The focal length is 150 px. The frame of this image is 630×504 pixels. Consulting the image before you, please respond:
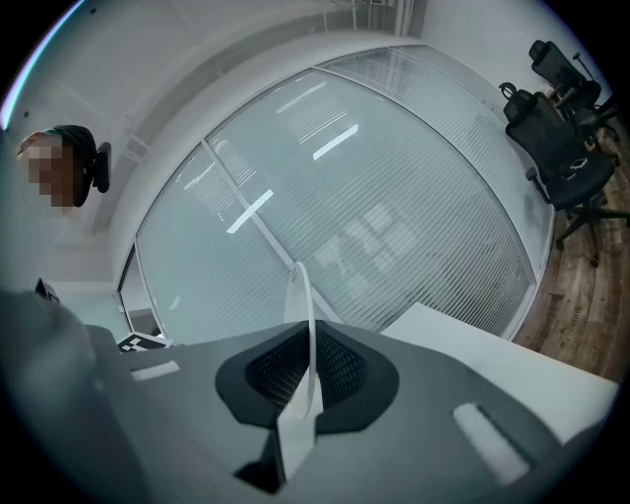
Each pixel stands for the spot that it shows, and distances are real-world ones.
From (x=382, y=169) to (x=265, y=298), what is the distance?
0.784 m

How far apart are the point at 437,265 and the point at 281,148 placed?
93.4 cm

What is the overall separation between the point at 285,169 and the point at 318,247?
0.414 m

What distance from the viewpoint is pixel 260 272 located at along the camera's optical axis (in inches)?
25.13

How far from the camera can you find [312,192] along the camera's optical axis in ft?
2.079

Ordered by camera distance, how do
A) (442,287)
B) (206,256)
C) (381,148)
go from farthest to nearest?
(206,256) → (381,148) → (442,287)

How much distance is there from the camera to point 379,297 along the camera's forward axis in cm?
55.2

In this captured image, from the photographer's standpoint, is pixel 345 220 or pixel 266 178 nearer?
pixel 345 220

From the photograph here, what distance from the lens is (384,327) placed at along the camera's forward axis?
1.756ft

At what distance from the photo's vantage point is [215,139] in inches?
31.04

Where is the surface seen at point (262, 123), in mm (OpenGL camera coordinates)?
(-323, 781, -729)

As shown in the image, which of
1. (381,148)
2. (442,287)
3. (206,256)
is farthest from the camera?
(206,256)

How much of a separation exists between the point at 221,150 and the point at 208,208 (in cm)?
40.7

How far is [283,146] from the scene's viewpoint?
0.683m

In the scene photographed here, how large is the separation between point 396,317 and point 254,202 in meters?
0.816

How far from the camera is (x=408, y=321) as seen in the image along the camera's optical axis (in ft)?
1.410

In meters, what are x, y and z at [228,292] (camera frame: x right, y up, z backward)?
(-0.417, -0.211, -0.652)

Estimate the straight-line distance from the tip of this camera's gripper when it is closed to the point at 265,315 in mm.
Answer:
604

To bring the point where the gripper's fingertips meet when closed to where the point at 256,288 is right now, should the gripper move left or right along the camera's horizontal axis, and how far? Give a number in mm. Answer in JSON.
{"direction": "left", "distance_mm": 255}

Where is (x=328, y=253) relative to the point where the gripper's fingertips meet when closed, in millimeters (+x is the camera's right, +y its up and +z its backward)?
(63, 37, -493)

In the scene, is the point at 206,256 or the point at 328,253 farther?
the point at 206,256

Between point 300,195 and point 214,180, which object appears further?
point 214,180

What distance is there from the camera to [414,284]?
1.750ft

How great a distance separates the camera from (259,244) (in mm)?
651

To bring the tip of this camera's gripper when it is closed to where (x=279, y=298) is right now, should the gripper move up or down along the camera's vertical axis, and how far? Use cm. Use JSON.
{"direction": "down", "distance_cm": 15.9}

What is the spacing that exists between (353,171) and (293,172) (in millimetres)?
279

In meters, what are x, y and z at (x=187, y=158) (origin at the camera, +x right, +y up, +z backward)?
(-0.960, 0.686, -0.812)
